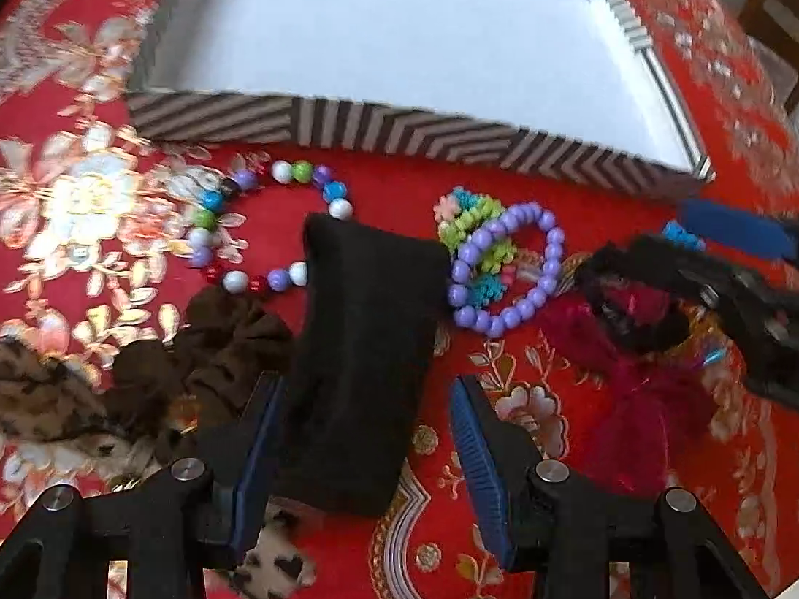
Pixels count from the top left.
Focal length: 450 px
**The black velvet stand less wide than 10 centimeters? Yes or no?**
yes

**In the real world, how long is the black velvet stand? In centimeters, please. Round it. Leave out the unit.**
10

**Could you figure out which of the black velvet stand and the chevron-striped tray is farther away?**
chevron-striped tray

**how far the chevron-striped tray at x=309, y=24 from the black velvet stand at x=374, y=285
In centimeters, please. Round it. Leave out the unit.**
18

